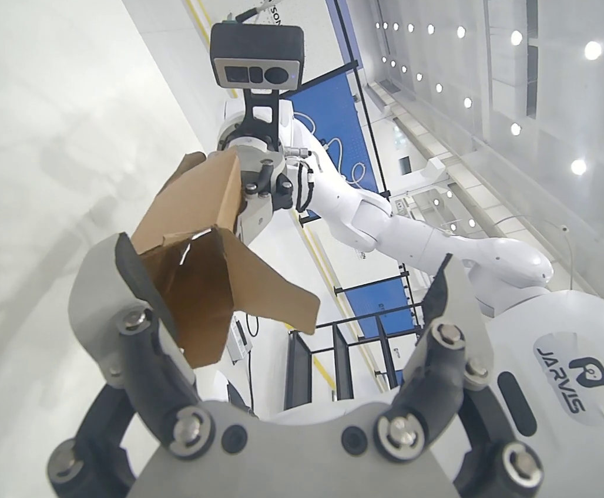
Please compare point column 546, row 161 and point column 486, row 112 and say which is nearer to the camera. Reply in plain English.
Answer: It looks like point column 546, row 161 is nearer.
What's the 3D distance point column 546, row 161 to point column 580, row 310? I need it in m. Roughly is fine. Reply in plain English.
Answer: Roughly 5.0 meters.
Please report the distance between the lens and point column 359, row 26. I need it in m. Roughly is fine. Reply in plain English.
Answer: Estimated at 5.7 meters.
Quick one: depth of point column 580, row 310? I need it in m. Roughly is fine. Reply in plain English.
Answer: Around 0.3 meters.
